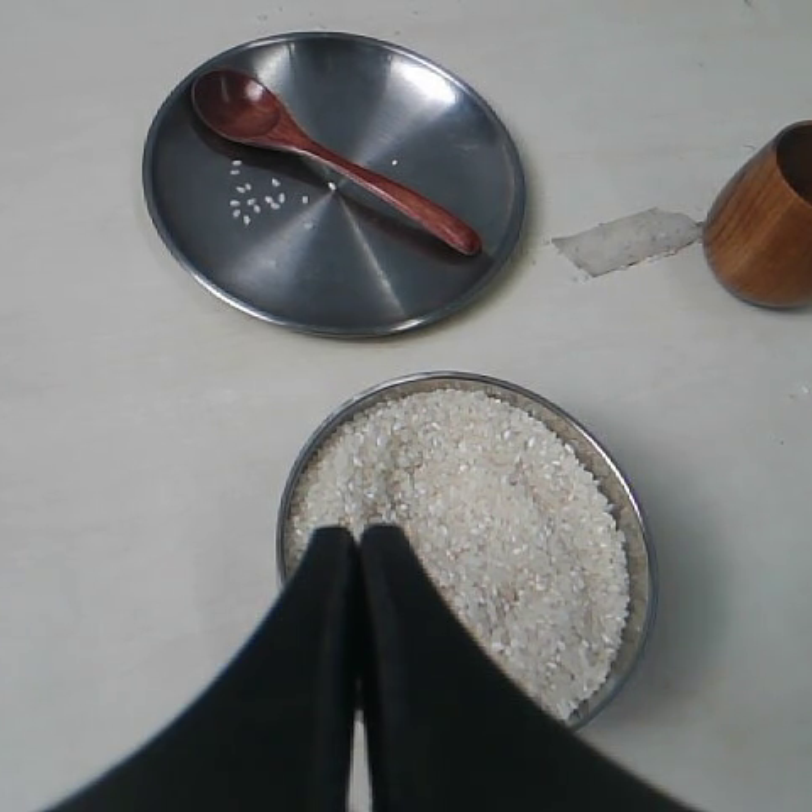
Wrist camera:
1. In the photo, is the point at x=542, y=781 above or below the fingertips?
Below.
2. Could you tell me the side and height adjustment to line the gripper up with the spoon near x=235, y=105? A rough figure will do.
Left 6 cm / up 5 cm.
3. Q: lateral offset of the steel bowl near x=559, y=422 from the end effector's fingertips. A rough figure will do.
Right 8 cm.
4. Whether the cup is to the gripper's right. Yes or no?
Yes.
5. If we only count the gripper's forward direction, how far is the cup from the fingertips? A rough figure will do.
30 cm.
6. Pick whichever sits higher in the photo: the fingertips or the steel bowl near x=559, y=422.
The steel bowl near x=559, y=422.
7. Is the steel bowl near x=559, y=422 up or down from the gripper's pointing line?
Down.
